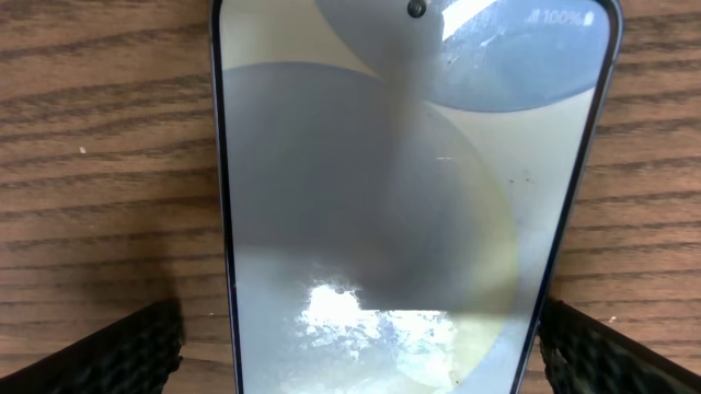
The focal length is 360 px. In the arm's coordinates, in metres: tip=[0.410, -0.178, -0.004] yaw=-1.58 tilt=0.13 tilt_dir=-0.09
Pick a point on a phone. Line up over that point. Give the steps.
Phone: pixel (408, 108)
Spot straight below the gripper: (347, 323)
Error right in the image ≈ 0.011 m
Error up in the image ≈ 0.057 m
Image right, in the arm's axes = (cos(yaw), sin(yaw)) = (cos(-1.58), sin(-1.58)) = (-0.009, -1.000)
Image up, in the arm's axes = (-sin(yaw), cos(yaw)) = (1.000, -0.009)
Move = error right × image right + error up × image up = 0.011 × (-0.009, -1.000) + 0.057 × (1.000, -0.009) = (0.057, -0.012) m
Target = tip + move = (0.410, -0.178) + (0.057, -0.012) = (0.467, -0.190) m
Length of the move = √(0.057² + (-0.012)²) = 0.058 m
Already lined up (within 0.02 m)? 0.058 ≥ 0.02, so no
